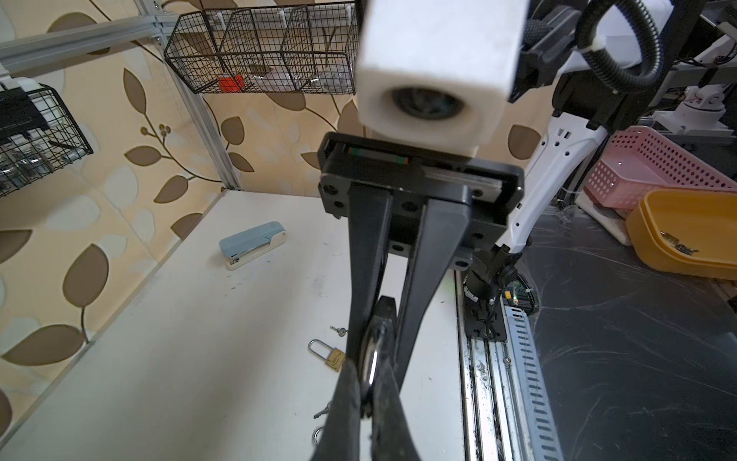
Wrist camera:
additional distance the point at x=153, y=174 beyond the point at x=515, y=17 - 23.2 in.
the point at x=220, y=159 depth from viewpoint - 32.1 in.
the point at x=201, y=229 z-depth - 28.3 in.
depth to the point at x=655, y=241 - 20.3 in.
